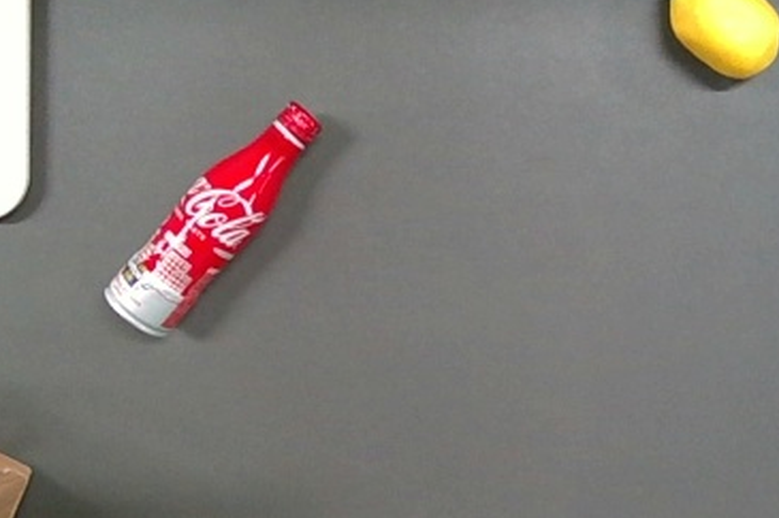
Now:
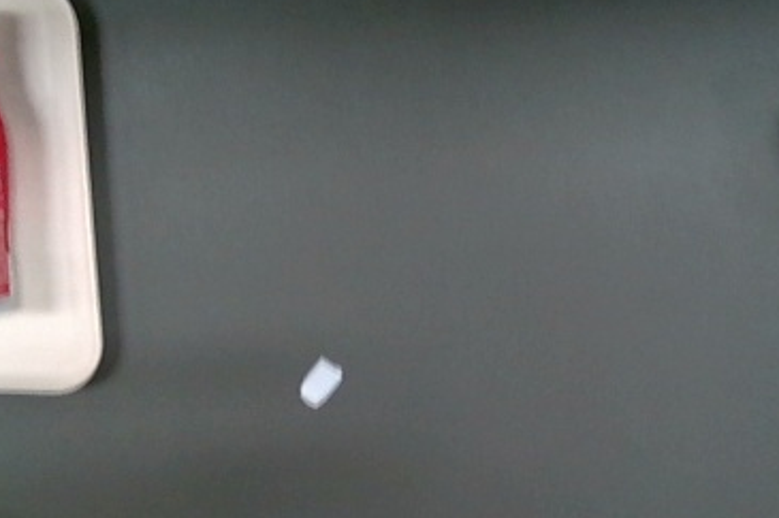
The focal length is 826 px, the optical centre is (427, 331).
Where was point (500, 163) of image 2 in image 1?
[403, 28]
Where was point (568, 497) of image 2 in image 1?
[456, 345]
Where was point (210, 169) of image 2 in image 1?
[141, 21]
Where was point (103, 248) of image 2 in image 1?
[37, 89]
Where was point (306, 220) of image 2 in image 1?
[226, 72]
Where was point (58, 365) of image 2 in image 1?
out of view
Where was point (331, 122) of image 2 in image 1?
out of view
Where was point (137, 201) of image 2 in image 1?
[72, 47]
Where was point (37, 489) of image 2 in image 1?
out of view
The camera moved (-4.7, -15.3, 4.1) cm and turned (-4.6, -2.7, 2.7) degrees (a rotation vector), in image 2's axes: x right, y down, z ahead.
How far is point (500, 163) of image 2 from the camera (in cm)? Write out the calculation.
Same point in image 1: (403, 28)
Lens distortion: small
Corrected for the turn = (403, 28) rotated by (4.6, 2.7, -2.7) degrees = (425, -49)
Parallax in y = -49 − 163 = -212 px
Pixels from centre = -49 − 331 = -380 px
Depth = (focal length × move down − pixels from centre × move ahead) / parallax = (826 × (-15.3) − (-380) × 4.1) / (-212) = (-12637.8 − (-1558)) / (-212) = -11079.8 / (-212) = 52.3 cm
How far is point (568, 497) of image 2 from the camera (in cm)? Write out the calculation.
Same point in image 1: (456, 345)
Lens distortion: small
Corrected for the turn = (456, 345) rotated by (4.6, 2.7, -2.7) degrees = (494, 276)
Parallax in y = 276 − 497 = -221 px
Pixels from centre = 276 − 331 = -55 px
Depth = (focal length × move down − pixels from centre × move ahead) / parallax = (826 × (-15.3) − (-55) × 4.1) / (-221) = (-12637.8 − (-225.5)) / (-221) = -12412.3 / (-221) = 56.2 cm
